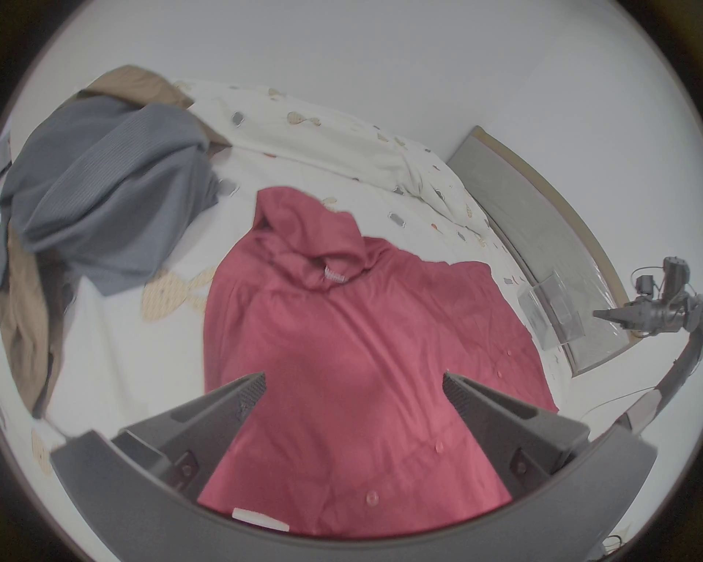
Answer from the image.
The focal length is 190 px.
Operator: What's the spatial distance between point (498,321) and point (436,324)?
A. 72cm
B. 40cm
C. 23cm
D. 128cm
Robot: C. 23cm
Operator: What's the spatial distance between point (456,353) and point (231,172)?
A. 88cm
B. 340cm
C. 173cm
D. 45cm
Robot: D. 45cm
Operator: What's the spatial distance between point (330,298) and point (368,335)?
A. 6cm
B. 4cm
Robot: A. 6cm
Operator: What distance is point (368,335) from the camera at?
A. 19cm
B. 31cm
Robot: A. 19cm
